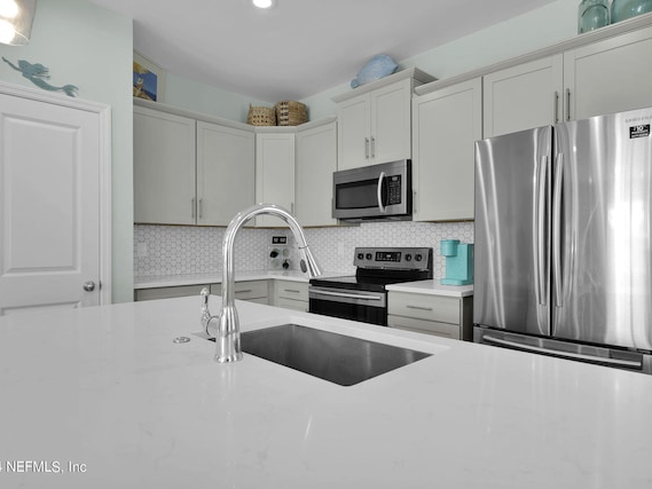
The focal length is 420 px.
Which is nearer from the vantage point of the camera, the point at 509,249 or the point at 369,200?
the point at 509,249

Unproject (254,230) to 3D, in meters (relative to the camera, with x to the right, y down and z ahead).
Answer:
(-0.76, -0.15, 4.46)

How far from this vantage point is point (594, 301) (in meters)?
1.81

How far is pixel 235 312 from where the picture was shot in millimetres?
970

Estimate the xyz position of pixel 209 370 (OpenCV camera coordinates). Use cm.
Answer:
(-26, 28, 91)

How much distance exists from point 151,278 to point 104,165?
1.07 meters

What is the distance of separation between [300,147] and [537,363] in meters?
3.35

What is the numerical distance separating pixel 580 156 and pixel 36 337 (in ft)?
7.20

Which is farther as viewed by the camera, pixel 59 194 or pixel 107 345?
pixel 59 194

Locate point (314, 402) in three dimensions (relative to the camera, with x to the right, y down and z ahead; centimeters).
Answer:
(-2, 27, 72)

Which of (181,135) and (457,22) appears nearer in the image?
(457,22)

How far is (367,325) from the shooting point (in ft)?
4.56

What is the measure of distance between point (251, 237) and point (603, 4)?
3.40 meters

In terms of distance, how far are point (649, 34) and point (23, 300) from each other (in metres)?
3.67

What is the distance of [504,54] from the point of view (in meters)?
2.94

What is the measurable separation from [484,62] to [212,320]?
287cm

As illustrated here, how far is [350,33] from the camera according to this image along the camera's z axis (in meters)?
3.06

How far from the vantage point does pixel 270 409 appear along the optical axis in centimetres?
69

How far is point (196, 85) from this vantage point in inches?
156

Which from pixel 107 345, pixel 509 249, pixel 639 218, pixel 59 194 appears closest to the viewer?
pixel 107 345

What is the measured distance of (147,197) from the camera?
3314 mm

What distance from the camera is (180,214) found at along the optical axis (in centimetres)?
351

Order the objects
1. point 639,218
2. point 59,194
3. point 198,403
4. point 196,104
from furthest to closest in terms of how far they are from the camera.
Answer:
point 196,104 > point 59,194 > point 639,218 > point 198,403
